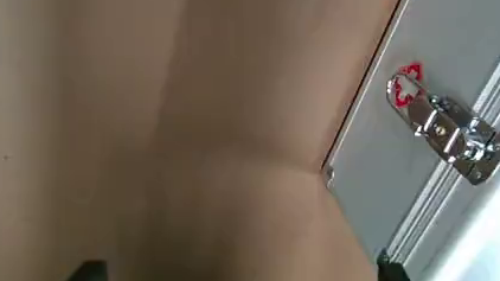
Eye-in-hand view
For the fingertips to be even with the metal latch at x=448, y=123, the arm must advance 118 millimeters.
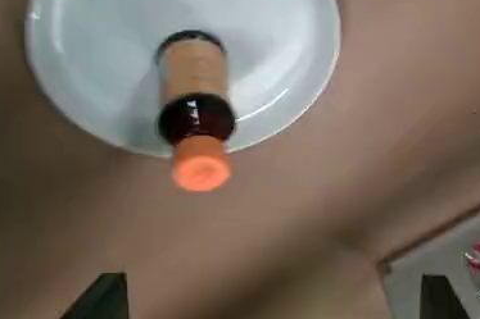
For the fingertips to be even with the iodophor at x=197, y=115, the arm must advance 116 millimeters.
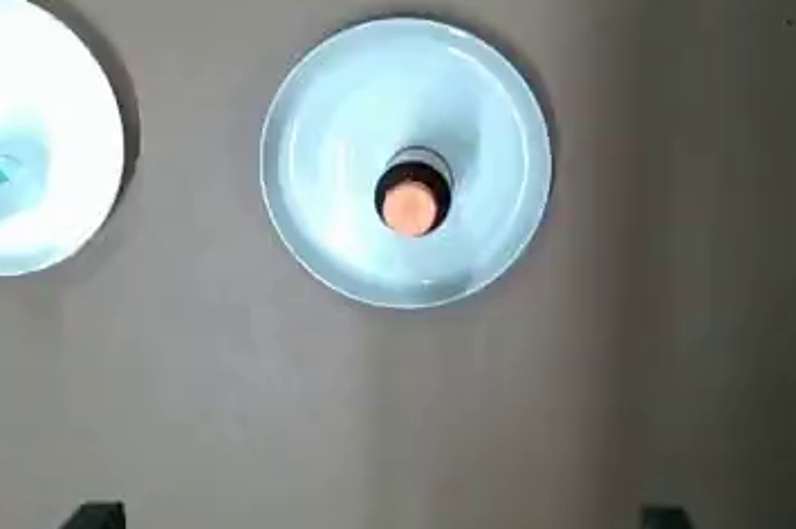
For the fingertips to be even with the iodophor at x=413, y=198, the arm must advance 320 millimeters.
